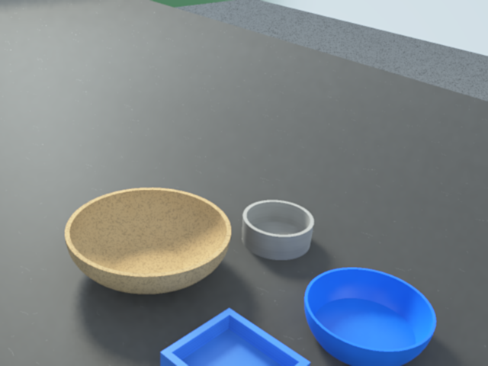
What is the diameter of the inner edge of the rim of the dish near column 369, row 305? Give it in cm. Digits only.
10
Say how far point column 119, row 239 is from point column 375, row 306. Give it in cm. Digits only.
25
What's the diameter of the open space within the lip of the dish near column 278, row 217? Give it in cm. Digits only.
7
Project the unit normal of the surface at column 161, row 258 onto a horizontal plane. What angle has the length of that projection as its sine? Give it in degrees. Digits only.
0
